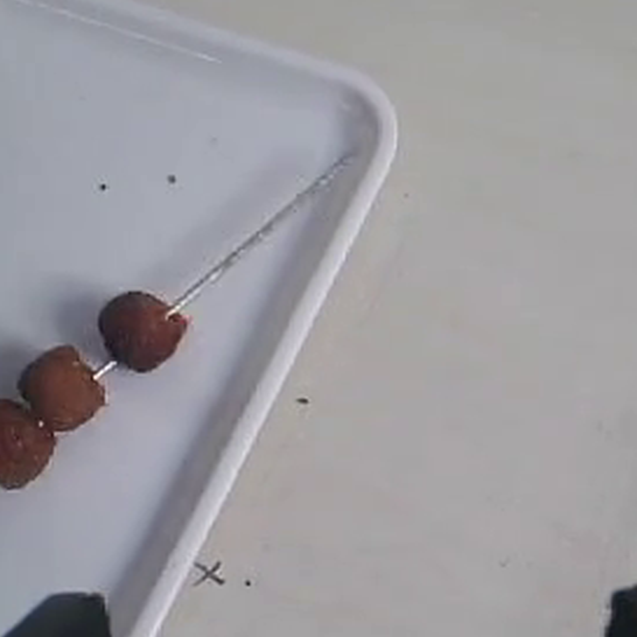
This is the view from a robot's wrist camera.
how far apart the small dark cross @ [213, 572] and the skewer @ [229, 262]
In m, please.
~0.106 m

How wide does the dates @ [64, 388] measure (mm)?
~20 mm

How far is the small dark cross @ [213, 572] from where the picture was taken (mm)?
~336 mm

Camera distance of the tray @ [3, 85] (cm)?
~42.2 cm

